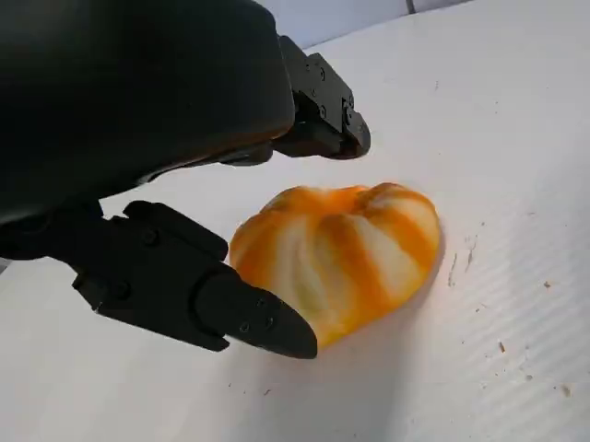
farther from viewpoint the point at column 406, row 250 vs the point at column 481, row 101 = The point at column 481, row 101.
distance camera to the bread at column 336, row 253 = 0.154 meters.
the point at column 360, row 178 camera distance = 0.251 meters.
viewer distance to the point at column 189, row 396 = 0.188 meters.
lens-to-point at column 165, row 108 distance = 0.062 meters.
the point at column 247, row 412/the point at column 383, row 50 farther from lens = The point at column 383, row 50.
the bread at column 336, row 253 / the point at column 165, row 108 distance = 0.105 meters.
